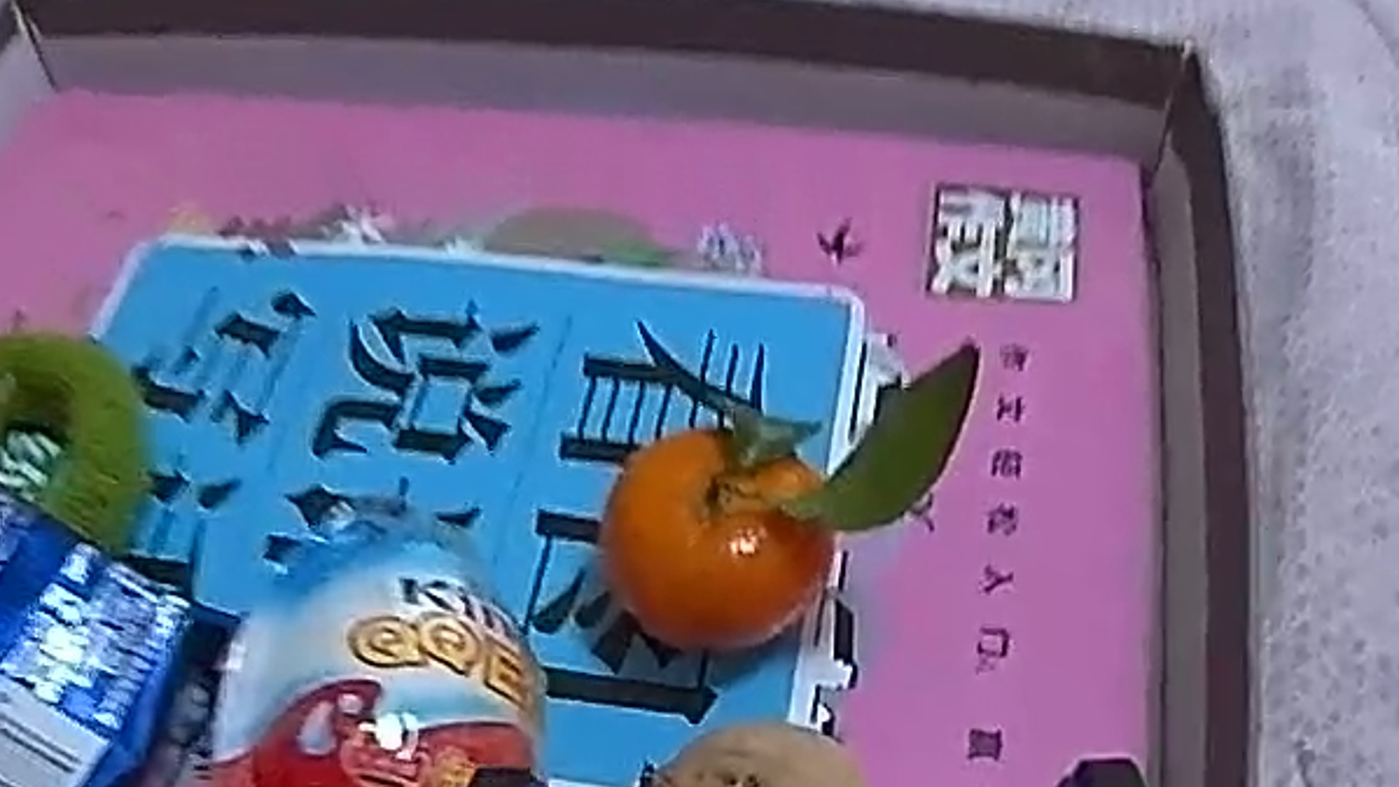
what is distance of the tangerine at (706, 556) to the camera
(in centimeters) Approximately 22.6 centimeters.
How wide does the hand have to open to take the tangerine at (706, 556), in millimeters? It's about 38 millimeters across.
